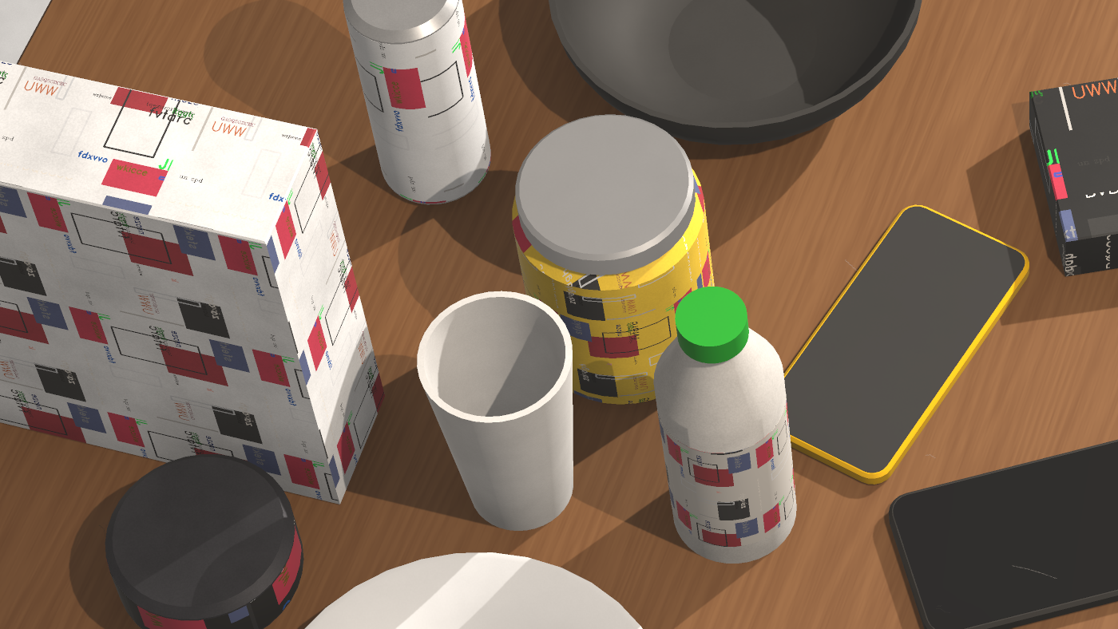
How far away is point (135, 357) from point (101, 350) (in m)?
0.016

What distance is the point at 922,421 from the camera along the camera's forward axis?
5.816ft

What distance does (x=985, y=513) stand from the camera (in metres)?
1.742

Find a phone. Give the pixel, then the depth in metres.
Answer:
[897,342], 1.796 metres

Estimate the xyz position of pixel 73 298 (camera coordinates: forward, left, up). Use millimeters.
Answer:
(1706, 210, 7)

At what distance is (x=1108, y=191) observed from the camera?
71.03 inches

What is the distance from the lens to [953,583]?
172.4 cm

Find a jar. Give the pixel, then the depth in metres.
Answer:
[612,246], 1.706 metres

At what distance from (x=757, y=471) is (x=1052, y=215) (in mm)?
229

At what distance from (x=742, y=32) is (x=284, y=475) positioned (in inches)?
12.78

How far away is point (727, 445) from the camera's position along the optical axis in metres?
1.667

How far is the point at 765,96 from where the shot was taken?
1.885m

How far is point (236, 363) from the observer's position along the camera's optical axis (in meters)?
1.707

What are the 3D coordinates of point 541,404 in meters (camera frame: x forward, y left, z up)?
(1.678, 0.007, -0.038)

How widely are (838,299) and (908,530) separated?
0.128 m

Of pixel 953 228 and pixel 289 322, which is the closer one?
pixel 289 322

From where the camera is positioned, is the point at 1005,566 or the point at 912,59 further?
the point at 912,59

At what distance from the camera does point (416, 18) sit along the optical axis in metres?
1.767

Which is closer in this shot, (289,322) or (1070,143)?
(289,322)
